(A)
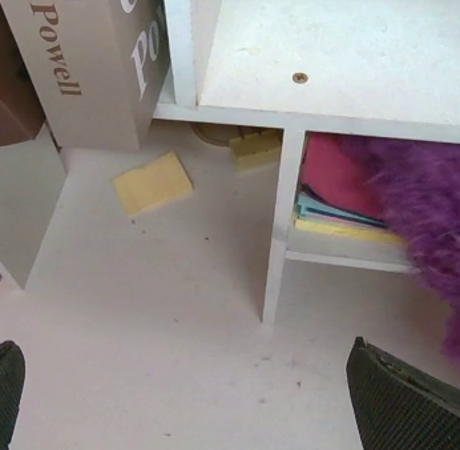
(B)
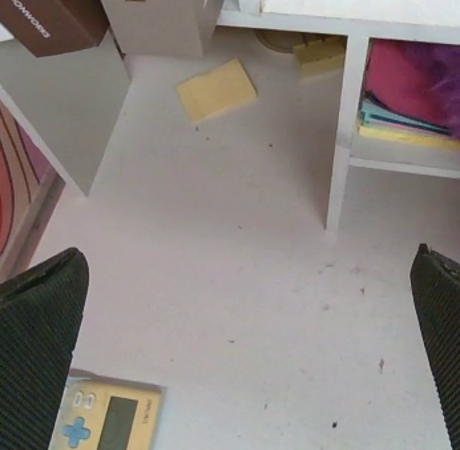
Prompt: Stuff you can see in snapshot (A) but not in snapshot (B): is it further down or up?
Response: up

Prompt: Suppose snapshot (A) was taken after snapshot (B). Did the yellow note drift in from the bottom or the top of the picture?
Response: the top

